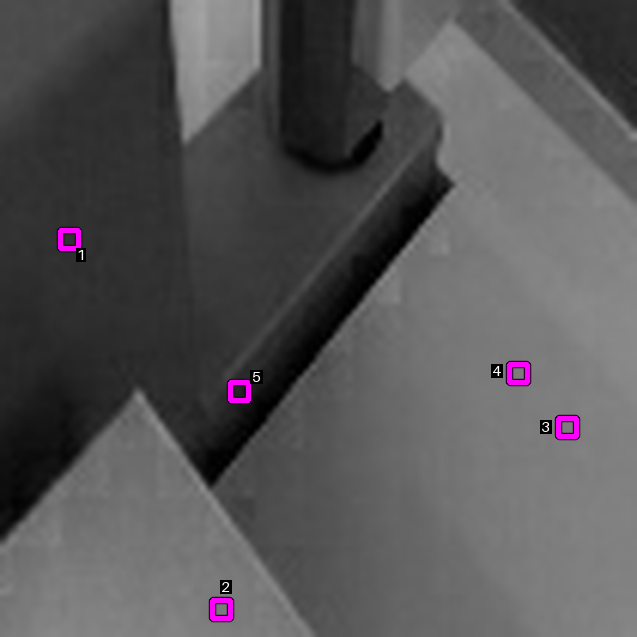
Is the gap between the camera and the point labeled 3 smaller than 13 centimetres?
no
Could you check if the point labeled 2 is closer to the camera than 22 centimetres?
yes
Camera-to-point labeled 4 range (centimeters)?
16.8 centimetres
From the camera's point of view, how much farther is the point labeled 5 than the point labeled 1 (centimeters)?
6.3 centimetres
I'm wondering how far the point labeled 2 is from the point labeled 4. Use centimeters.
8.6 centimetres
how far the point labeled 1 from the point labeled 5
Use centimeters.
6.6 centimetres
